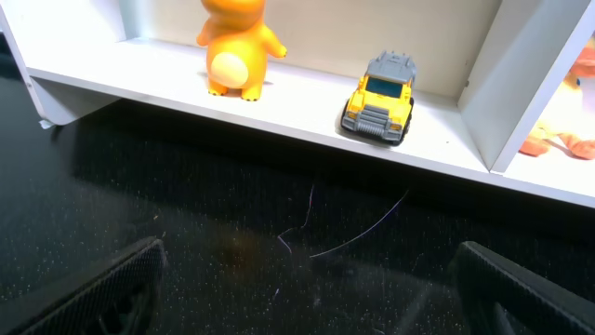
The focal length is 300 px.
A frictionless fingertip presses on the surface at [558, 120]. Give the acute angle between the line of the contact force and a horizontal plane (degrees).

20 degrees

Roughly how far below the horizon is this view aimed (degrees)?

35 degrees

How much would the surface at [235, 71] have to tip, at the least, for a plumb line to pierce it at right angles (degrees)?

84 degrees

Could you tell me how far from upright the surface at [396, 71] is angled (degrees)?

69 degrees

